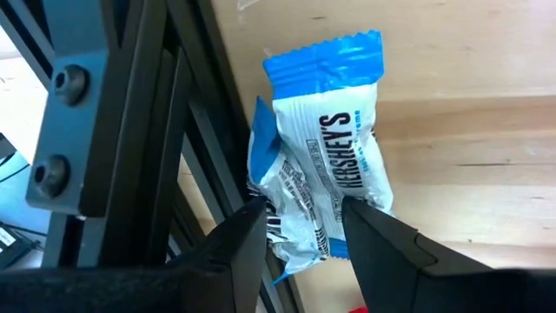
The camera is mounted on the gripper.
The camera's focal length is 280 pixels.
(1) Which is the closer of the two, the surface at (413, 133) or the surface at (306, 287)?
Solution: The surface at (413, 133)
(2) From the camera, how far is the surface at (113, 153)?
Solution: About 6.2 centimetres
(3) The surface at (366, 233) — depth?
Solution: About 8.3 centimetres
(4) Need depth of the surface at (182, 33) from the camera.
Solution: About 7.9 centimetres
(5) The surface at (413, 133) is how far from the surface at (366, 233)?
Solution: About 3.8 centimetres
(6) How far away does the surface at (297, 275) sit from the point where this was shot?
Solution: About 17.4 centimetres
